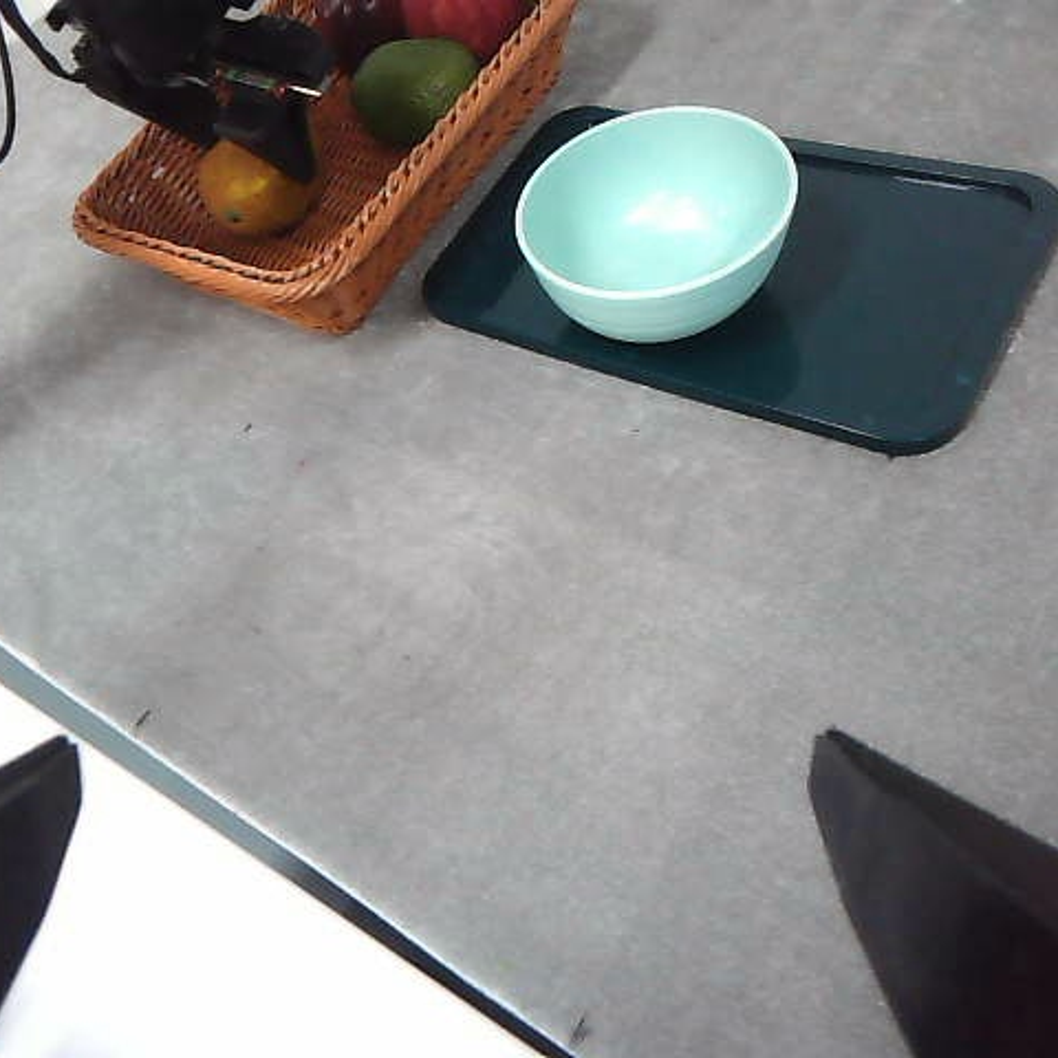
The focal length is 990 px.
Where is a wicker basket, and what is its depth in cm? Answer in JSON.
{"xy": [318, 276], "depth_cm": 46.5}
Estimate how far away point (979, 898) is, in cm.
8.9
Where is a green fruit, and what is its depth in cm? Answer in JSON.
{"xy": [411, 82], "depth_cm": 53.4}
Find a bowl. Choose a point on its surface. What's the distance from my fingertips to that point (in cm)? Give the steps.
Where the fingertips would meet: at (453, 764), depth ≈ 12.3 cm
Bowl: at (655, 219), depth ≈ 48.3 cm
Ahead = object depth − fingertip depth = 48.3 − 12.3 = 36.0 cm
Right of the fingertips ≈ 10.1 cm
Down from the fingertips ≈ -17.8 cm
Straight-line distance = √(ahead² + right² + down²) = √(36.0² + 10.1² + (-17.8)²) = 41.4 cm
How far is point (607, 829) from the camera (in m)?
0.351
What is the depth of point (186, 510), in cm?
48.9
